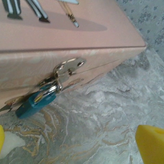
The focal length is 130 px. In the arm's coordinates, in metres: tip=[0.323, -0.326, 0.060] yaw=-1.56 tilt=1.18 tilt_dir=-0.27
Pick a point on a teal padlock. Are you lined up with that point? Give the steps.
Teal padlock: at (36, 103)
Where the gripper would land if it went straight down: (44, 144)
Gap right in the picture ≈ -0.026 m
Gap up in the picture ≈ 0.018 m
Picture right, in the arm's axes = (cos(yaw), sin(yaw)) = (cos(-1.56), sin(-1.56)) = (0.011, -1.000)
Picture up, in the arm's axes = (-sin(yaw), cos(yaw)) = (1.000, 0.011)
Move = gap right · picture right + gap up · picture up = -0.026 · (0.011, -1.000) + 0.018 · (1.000, 0.011) = (0.018, 0.026) m
Target = tip + move = (0.323, -0.326) + (0.018, 0.026) = (0.341, -0.300) m
Distance to move = √(0.018² + 0.026²) = 0.032 m
Lined up (within 0.02 m)? 0.032 ≥ 0.02, so no
